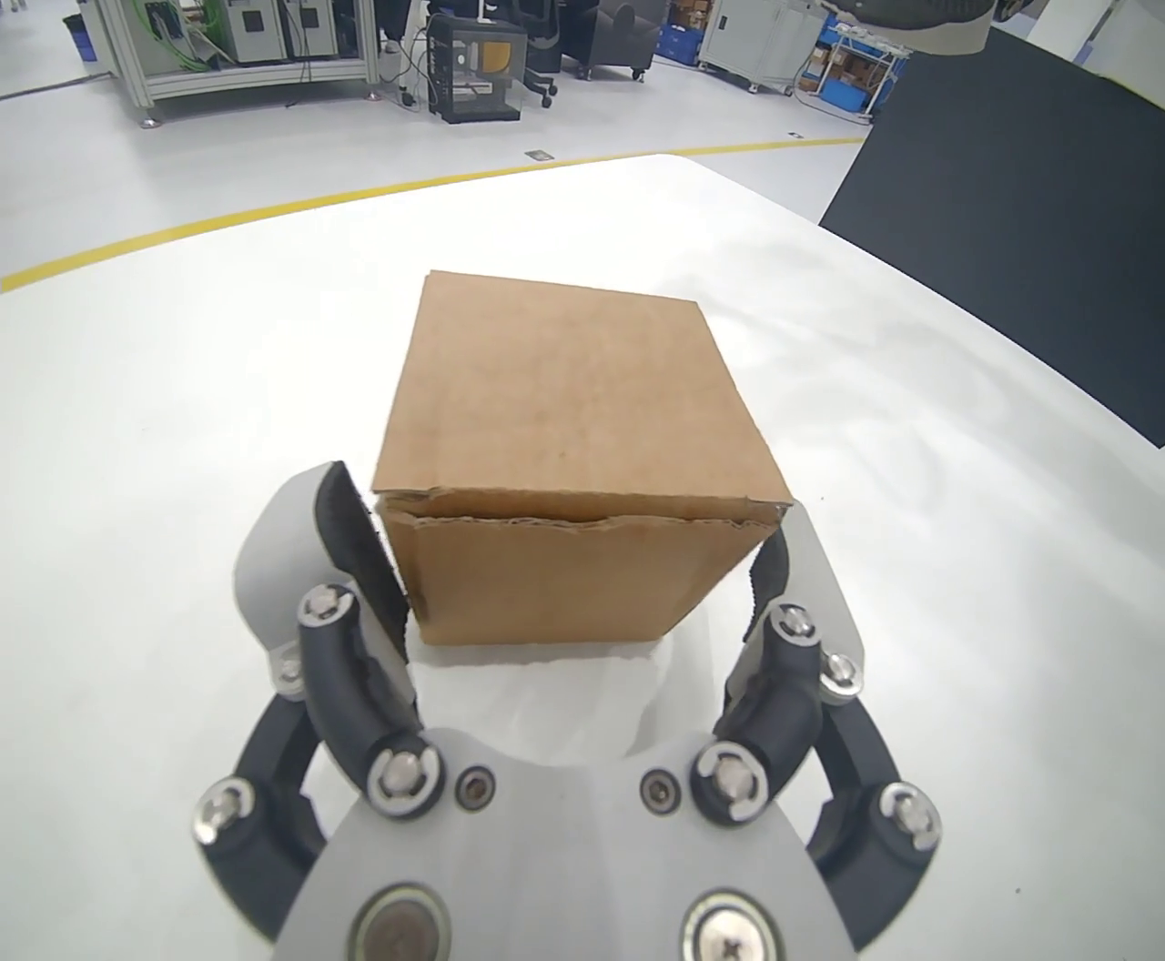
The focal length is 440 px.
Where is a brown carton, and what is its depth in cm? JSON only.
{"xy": [566, 409], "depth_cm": 10.1}
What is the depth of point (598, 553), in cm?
9.9
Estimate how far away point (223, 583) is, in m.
0.14
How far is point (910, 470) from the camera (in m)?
0.23
